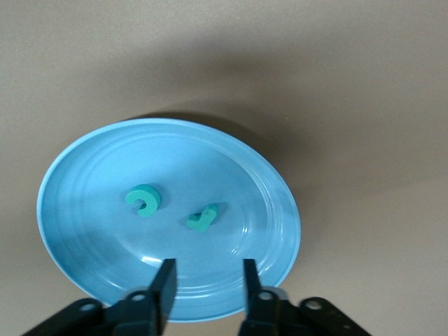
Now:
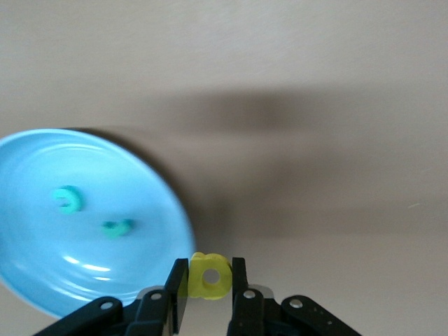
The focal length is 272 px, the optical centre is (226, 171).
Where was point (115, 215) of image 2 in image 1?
[199, 203]
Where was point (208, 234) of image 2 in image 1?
[305, 198]
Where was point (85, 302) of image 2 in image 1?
[185, 300]
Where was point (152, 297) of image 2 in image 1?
on the gripper
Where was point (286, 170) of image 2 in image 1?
[388, 101]
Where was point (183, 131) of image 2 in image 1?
[261, 87]
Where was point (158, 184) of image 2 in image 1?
[250, 155]
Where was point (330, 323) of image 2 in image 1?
on the gripper
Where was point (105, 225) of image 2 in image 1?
[190, 217]
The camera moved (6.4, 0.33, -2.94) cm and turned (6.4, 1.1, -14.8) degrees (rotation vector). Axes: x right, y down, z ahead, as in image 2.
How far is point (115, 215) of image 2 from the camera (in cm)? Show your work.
In image 1: (199, 203)
Lens distortion: small
With the camera's turn undone = (199, 203) rotated by (-6.4, -1.1, 14.8) degrees = (182, 225)
Shift in x = 182 - 115 = 67 px
Pixels from centre = 182 - 226 = -44 px
Depth = (focal length * move right - pixels from centre * move ahead) / shift = (272 * 6.4 - (-44) * (-2.94)) / 67 = (1740.8 - 129.36) / 67 = 1611.44 / 67 = 24.1 cm
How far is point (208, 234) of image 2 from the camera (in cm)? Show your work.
In image 1: (305, 198)
Lens distortion: small
With the camera's turn undone = (305, 198) rotated by (-6.4, -1.1, 14.8) degrees = (287, 248)
Shift in x = 287 - 208 = 79 px
Pixels from centre = 287 - 226 = 61 px
Depth = (focal length * move right - pixels from centre * move ahead) / shift = (272 * 6.4 - 61 * (-2.94)) / 79 = (1740.8 - (-179.34)) / 79 = 1920.14 / 79 = 24.3 cm
